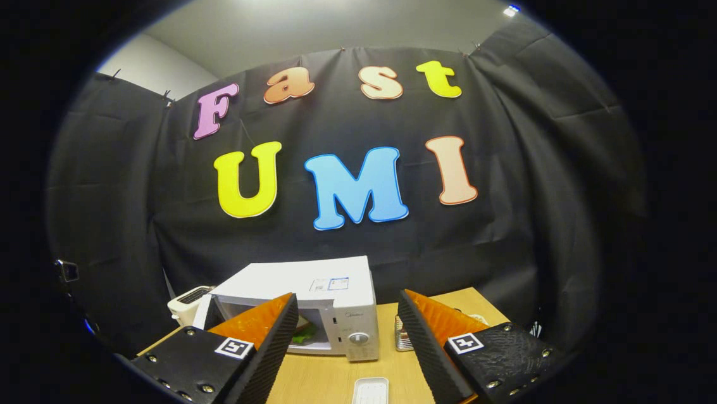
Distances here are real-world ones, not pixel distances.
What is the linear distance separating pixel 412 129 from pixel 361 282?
65.0 cm

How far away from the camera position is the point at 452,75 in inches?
29.33

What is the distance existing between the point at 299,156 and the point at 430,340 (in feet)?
2.449

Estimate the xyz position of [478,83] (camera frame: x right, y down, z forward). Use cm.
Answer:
(61.9, -68.9, 72.0)

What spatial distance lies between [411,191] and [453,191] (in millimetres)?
174

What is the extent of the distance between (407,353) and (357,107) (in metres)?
0.955

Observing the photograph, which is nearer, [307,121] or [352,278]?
[352,278]

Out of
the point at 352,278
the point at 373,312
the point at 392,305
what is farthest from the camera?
the point at 392,305

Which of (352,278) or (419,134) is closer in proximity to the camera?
(352,278)

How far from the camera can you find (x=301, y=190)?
0.713 m

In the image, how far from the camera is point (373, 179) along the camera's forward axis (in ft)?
2.371

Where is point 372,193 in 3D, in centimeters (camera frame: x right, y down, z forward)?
(5.0, -3.5, 72.1)

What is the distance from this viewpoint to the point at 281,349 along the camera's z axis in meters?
0.079

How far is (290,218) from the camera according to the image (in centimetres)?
70.5

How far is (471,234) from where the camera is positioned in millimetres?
707

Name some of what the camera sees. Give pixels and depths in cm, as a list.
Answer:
- sandwich (305, 336): 41.7 cm
- microwave (305, 283): 44.0 cm

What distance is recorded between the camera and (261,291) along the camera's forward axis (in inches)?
15.13

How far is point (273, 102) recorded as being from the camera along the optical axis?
719mm
